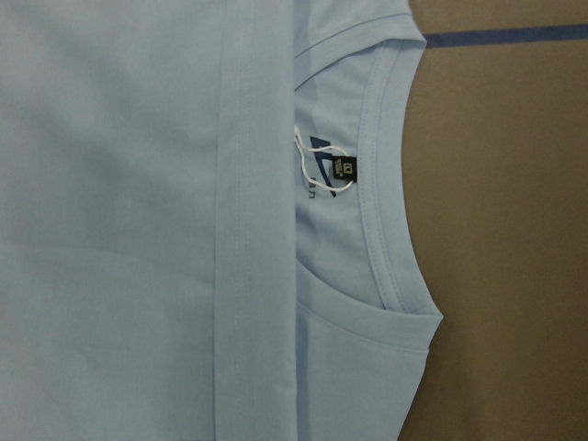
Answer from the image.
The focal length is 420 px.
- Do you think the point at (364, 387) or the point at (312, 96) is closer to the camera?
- The point at (364, 387).
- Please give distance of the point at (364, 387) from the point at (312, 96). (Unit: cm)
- 16.3 centimetres.
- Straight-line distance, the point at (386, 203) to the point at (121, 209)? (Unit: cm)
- 14.9 centimetres.
